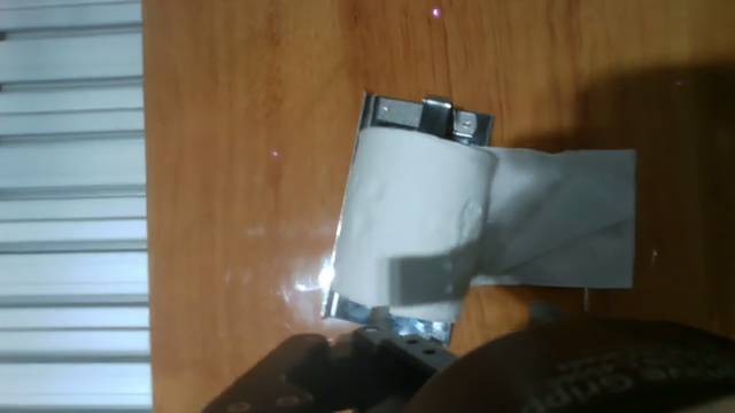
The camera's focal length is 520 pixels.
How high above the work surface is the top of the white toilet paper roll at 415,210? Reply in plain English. The top of the white toilet paper roll at 415,210 is 112 mm above the work surface.
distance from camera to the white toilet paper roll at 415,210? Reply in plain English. In camera coordinates, the white toilet paper roll at 415,210 has a depth of 301 mm.
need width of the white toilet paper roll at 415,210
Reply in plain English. The estimated width of the white toilet paper roll at 415,210 is 88 mm.
